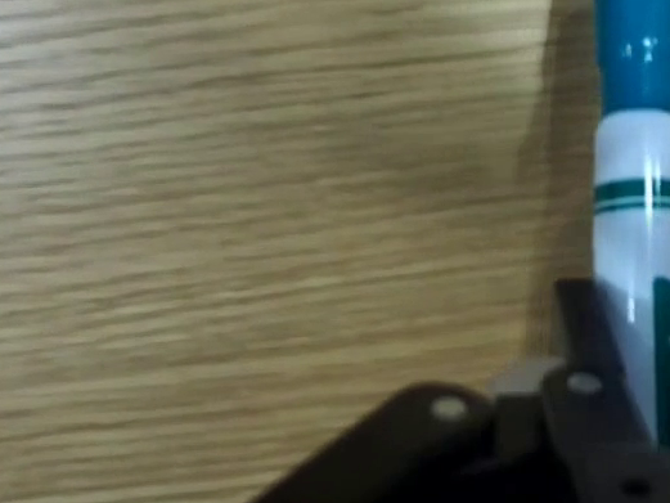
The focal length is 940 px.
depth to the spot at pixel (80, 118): 21.5 cm.
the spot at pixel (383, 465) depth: 10.8 cm.
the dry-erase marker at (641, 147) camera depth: 16.6 cm.
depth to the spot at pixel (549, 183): 20.5 cm.
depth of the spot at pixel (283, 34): 20.5 cm.
